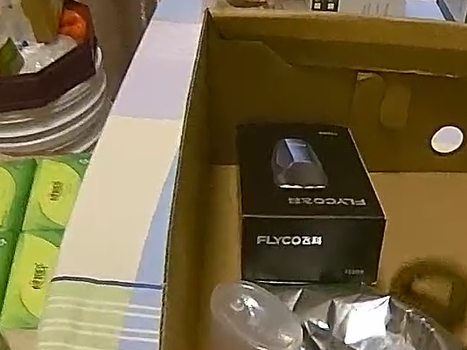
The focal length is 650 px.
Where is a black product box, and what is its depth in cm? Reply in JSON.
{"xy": [312, 214], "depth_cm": 35.5}
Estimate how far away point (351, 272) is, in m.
0.37
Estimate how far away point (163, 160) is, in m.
0.49
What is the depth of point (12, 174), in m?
0.75
